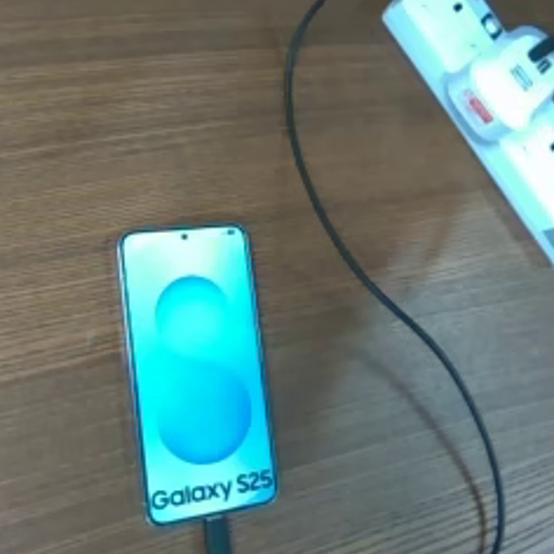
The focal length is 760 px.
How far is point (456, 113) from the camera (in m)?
0.481
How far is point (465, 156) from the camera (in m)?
0.489
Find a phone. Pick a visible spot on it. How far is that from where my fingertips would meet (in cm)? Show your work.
Where the fingertips would meet: at (231, 483), depth ≈ 9.5 cm
Phone: at (181, 266), depth ≈ 39.6 cm
Forward = object depth − fingertip depth = 39.6 − 9.5 = 30.1 cm
Right of the fingertips ≈ -2.9 cm
Down from the fingertips ≈ -0.6 cm
Straight-line distance = √(forward² + right² + down²) = √(30.1² + (-2.9)² + (-0.6)²) = 30.2 cm
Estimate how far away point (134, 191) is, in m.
0.403
